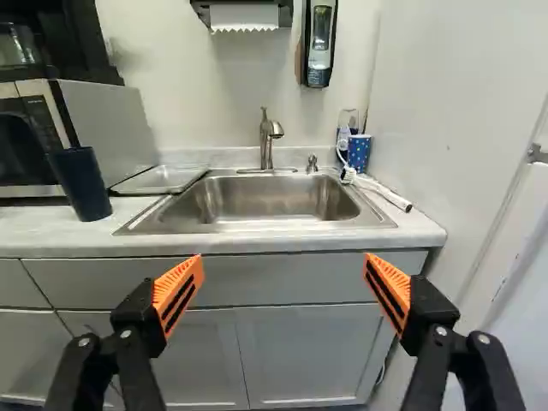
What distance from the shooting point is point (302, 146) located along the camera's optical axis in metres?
0.921

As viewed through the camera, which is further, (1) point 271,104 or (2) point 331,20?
(1) point 271,104

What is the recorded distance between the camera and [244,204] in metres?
0.873

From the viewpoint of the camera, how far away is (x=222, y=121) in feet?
2.908

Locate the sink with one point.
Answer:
(255,226)

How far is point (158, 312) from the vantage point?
11.8 cm

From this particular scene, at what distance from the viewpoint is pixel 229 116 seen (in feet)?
2.886

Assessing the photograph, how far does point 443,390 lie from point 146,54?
113.9 centimetres

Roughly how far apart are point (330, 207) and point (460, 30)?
54.2 cm

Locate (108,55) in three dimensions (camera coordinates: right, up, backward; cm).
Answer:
(-58.1, 53.6, -66.6)

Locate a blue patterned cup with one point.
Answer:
(358, 151)

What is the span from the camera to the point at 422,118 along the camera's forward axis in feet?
1.650

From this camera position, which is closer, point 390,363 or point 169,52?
point 390,363

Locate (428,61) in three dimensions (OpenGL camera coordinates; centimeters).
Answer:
(35.1, 36.5, -47.5)

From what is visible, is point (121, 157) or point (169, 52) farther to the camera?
point (169, 52)

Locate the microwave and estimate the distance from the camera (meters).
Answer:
[110,120], 0.632 meters

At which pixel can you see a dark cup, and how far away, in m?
[79,184], 0.462 m

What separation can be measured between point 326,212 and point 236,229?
1.503 feet

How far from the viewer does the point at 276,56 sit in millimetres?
787

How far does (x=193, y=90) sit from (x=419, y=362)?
1.030 m

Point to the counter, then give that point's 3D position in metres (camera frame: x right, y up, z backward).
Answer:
(52, 246), at (-0.490, -0.068, -0.427)

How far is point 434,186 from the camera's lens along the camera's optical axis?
1.531ft
